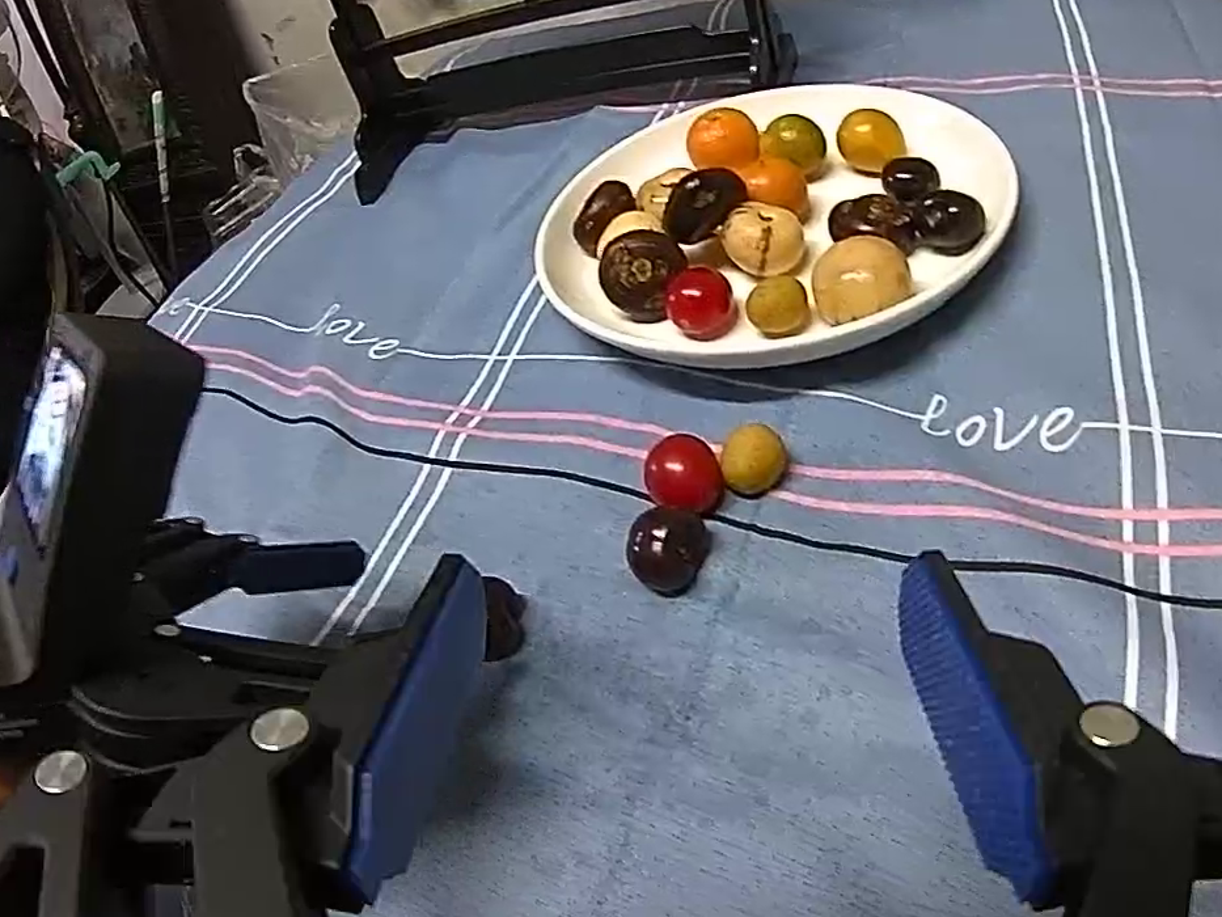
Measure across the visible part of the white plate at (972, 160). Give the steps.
Real span ≈ 25.2 cm
Edge pixels: (536, 267), (1018, 187)
Span in the image = √((1018 − 536)² + (267 − 187)²) = 489 px
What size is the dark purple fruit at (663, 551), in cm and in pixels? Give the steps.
Real span ≈ 3.1 cm
Edge pixels: (646, 586), (684, 511)
Span in the image = √((684 − 646)² + (586 − 511)²) = 84 px
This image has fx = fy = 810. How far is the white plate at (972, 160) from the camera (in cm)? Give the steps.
Distance from the camera = focal length × real span / span in the image = 810 × 25.2 / 489 = 41.7 cm
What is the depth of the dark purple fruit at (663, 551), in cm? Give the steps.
Distance from the camera = focal length × real span / span in the image = 810 × 3.1 / 84 = 29.9 cm
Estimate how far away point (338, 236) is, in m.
0.584
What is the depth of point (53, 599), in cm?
13.3
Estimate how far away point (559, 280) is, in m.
0.413
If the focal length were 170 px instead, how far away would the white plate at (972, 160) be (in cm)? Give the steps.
Distance from the camera = focal length × real span / span in the image = 170 × 25.2 / 489 = 8.8 cm
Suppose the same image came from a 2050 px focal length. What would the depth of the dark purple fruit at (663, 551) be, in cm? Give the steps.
Distance from the camera = focal length × real span / span in the image = 2050 × 3.1 / 84 = 75.7 cm
